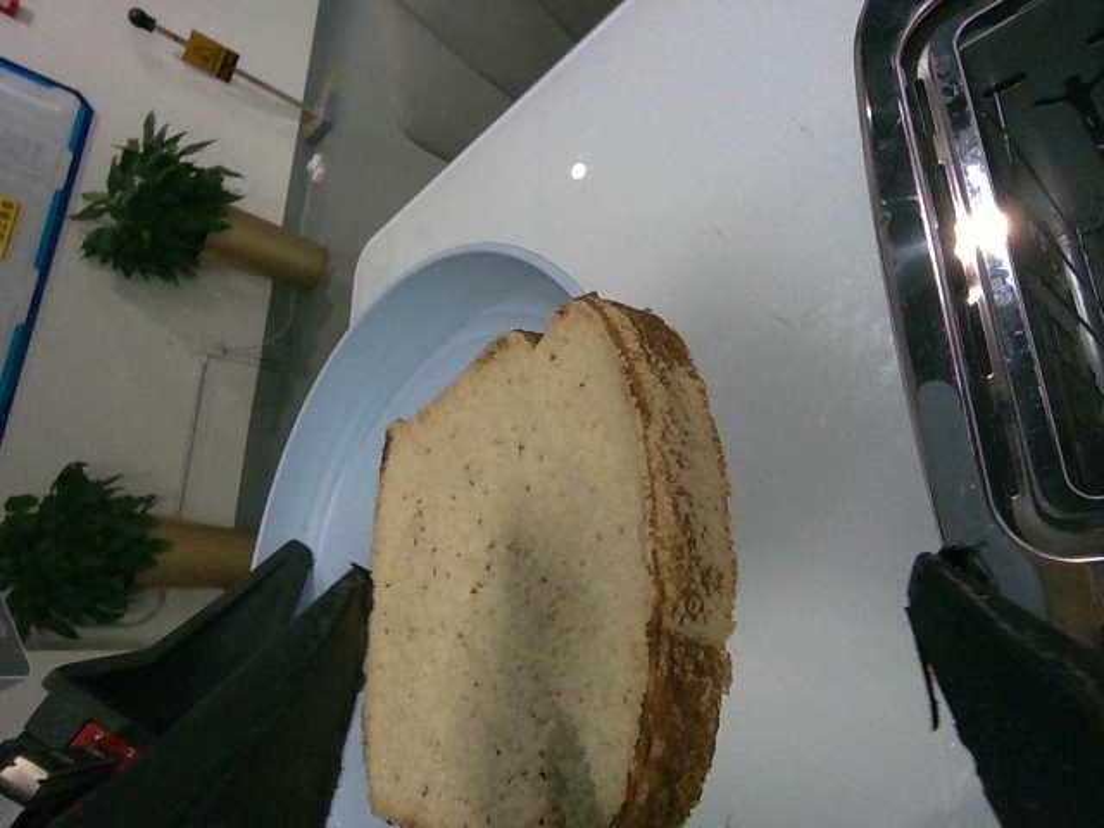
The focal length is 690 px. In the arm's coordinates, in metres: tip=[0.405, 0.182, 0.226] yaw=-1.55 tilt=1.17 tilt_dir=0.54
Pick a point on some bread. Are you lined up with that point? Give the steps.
Bread: pixel (552, 570)
Where the gripper would land if lowered straight down: (612, 576)
Error right in the image: about -0.016 m
Error up in the image: about 0.003 m
Image right, in the arm's axes = (cos(yaw), sin(yaw)) = (cos(-1.55), sin(-1.55)) = (0.021, -1.000)
Image up, in the arm's axes = (-sin(yaw), cos(yaw)) = (1.000, 0.021)
Move = error right * image right + error up * image up = -0.016 * (0.021, -1.000) + 0.003 * (1.000, 0.021) = (0.003, 0.016) m
Goal = tip + move = (0.405, 0.182) + (0.003, 0.016) = (0.408, 0.198) m
Distance to move = sqrt(0.003^2 + 0.016^2) = 0.016 m
Lined up (within 0.02 m)? 0.016 < 0.02, so yes
